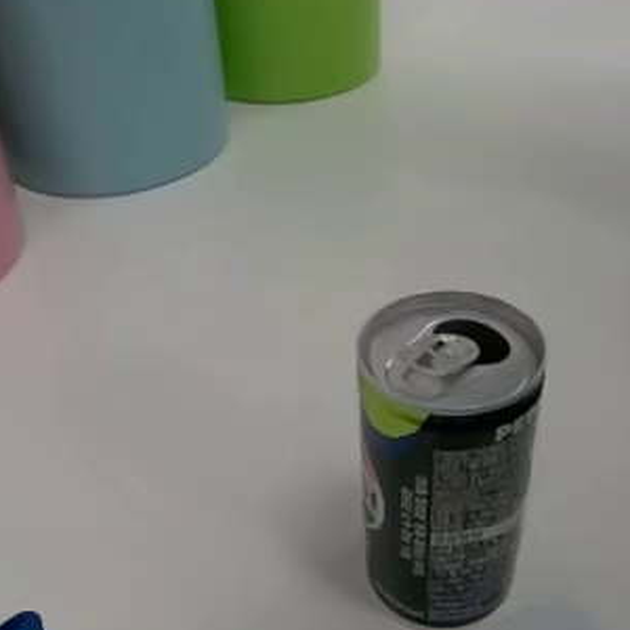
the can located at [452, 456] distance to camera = 22 cm
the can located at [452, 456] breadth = 5 cm
